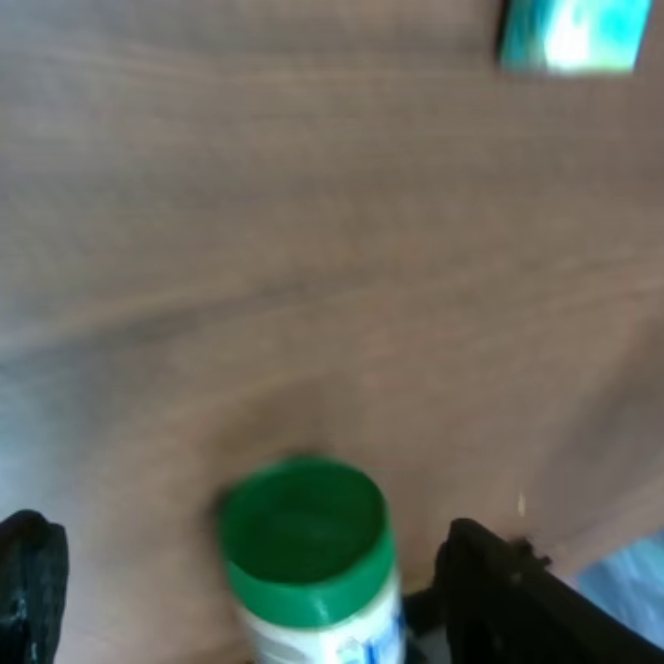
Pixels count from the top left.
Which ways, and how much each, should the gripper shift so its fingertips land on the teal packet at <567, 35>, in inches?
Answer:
right 4.6; up 2.9; forward 6.7
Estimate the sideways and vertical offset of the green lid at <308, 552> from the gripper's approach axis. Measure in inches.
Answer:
right 0.9; down 3.7
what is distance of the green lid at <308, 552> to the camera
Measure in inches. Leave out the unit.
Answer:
8.5
